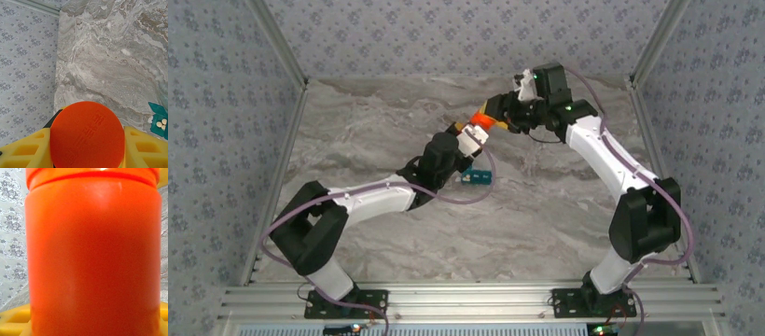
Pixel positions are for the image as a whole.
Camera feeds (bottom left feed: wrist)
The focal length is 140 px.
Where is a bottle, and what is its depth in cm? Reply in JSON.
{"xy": [93, 254], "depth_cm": 4.6}
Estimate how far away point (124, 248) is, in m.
0.047
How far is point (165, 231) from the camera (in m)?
0.315
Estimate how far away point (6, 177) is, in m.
0.350
